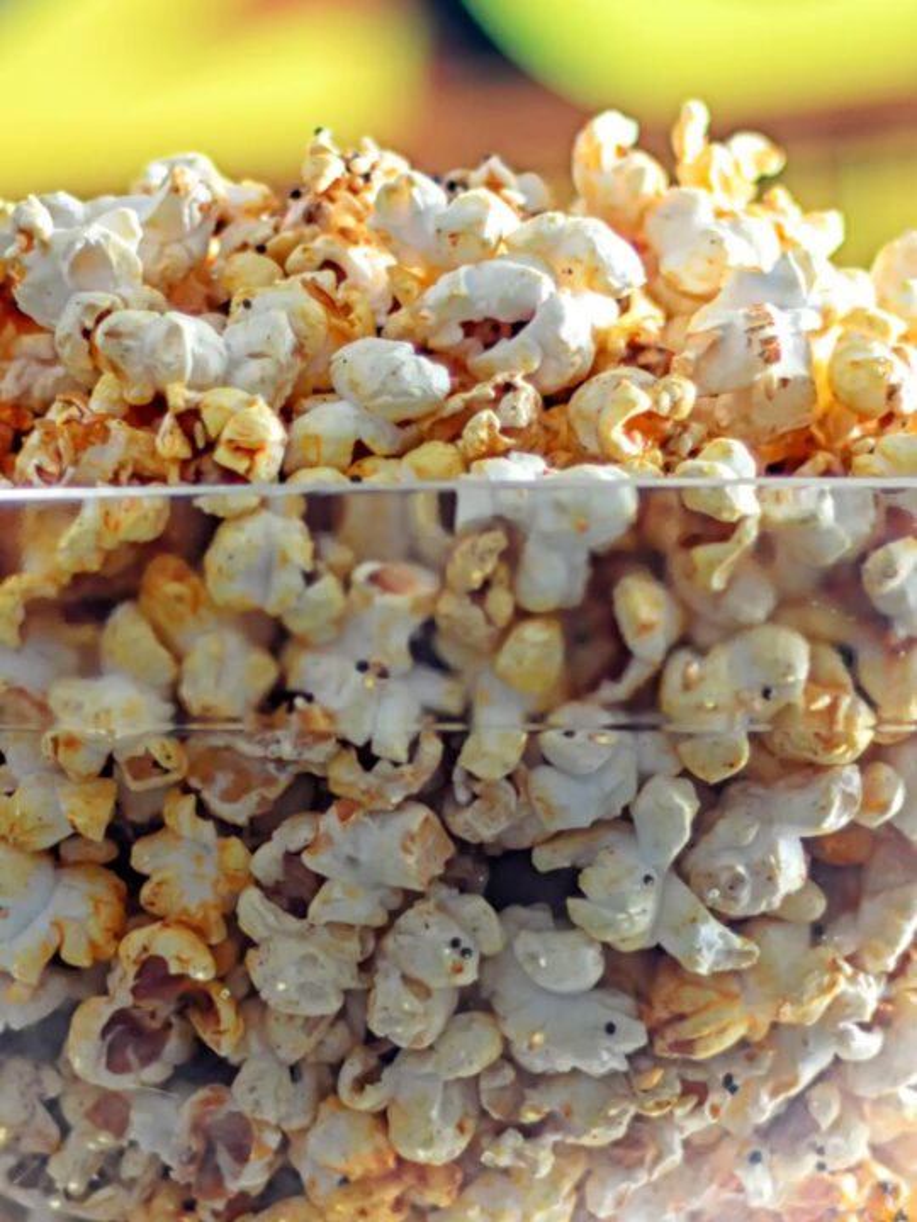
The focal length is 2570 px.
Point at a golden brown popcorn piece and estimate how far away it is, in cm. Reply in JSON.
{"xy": [191, 869], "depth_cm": 36.1}
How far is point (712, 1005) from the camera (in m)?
0.36
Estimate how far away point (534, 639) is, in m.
0.34
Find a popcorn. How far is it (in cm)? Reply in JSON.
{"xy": [647, 883], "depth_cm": 35.6}
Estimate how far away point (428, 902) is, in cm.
35.7
